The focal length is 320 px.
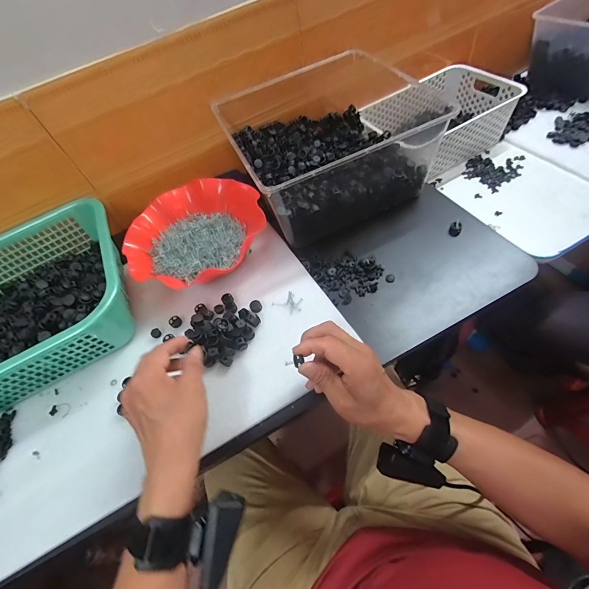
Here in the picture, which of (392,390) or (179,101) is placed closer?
(392,390)

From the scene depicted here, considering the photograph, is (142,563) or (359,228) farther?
(359,228)

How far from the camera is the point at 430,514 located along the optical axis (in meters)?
0.425

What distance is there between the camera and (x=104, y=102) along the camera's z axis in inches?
21.01

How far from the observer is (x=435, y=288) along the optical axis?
1.473 ft

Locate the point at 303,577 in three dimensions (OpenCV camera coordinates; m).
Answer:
(0.012, 0.367, 0.413)

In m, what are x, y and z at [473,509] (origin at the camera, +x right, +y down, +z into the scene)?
(0.241, 0.289, 0.429)

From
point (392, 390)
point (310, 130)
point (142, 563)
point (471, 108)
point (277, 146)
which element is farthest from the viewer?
point (471, 108)

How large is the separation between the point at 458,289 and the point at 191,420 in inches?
14.79

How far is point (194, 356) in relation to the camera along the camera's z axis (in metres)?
0.369

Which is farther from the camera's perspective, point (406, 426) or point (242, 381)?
point (242, 381)

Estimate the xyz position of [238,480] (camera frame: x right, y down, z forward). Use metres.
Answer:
(-0.093, 0.306, 0.524)

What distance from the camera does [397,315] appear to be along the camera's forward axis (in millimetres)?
437

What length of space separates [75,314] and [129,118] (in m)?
0.365

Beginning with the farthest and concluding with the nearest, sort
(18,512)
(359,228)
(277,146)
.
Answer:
(277,146), (359,228), (18,512)

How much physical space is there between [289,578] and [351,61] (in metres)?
0.879

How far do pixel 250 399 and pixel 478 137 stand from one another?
0.746 meters

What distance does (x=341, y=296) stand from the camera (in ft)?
1.530

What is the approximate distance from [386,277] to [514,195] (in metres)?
0.440

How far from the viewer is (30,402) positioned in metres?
0.450

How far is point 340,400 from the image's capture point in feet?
1.070

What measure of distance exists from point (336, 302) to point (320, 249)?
0.104 meters

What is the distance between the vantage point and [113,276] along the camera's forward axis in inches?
16.58
